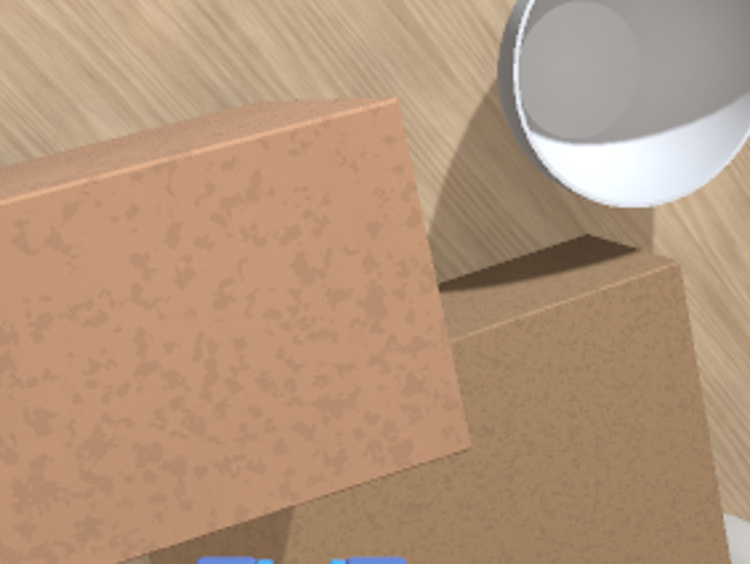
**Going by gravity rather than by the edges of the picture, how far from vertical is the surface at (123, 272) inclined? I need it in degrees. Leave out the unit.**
90

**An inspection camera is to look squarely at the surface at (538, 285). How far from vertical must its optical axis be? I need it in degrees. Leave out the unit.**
90

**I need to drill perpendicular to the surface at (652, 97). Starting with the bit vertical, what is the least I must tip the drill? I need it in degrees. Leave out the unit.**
47

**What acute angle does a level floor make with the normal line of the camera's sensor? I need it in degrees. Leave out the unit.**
70

